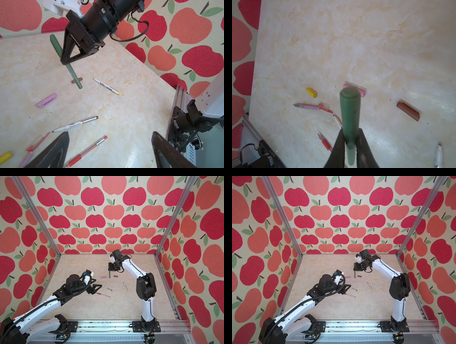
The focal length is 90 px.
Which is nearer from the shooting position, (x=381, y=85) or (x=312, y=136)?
(x=381, y=85)

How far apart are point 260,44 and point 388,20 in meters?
0.546

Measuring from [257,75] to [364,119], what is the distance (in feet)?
1.787

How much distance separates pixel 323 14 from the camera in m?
0.265

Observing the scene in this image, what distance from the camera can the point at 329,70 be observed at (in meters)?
0.269

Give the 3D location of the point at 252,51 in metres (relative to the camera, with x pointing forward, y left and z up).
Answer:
(0.511, 0.468, 0.158)

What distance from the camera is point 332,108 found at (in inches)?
10.71

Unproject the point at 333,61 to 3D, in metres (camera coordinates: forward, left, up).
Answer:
(0.259, 0.027, 0.059)

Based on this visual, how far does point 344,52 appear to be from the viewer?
241 millimetres

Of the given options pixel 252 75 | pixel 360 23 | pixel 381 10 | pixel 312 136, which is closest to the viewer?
pixel 381 10

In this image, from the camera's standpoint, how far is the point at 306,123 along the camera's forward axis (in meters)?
0.331

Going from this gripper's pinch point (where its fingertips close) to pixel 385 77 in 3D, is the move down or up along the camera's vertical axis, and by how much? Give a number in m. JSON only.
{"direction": "up", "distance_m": 0.061}

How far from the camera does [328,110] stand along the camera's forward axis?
0.906ft

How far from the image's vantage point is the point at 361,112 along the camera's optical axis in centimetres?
22.9

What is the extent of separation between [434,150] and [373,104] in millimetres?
129

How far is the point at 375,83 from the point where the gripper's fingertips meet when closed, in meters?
0.138

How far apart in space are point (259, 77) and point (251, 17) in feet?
0.884

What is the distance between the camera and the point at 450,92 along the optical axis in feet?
0.484

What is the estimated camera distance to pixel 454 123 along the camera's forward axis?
0.486 feet

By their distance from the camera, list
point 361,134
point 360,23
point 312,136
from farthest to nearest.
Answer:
point 312,136
point 360,23
point 361,134

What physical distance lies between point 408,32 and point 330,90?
220 millimetres

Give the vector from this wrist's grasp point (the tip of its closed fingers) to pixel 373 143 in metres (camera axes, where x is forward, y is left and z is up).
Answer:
(0.125, -0.063, -0.084)

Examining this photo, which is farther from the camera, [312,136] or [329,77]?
[312,136]

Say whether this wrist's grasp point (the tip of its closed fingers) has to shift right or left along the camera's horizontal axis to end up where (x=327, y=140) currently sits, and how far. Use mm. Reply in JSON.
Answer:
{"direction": "left", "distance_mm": 55}

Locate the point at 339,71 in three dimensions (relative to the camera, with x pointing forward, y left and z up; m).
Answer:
(0.253, 0.012, 0.033)

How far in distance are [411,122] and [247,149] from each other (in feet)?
2.576
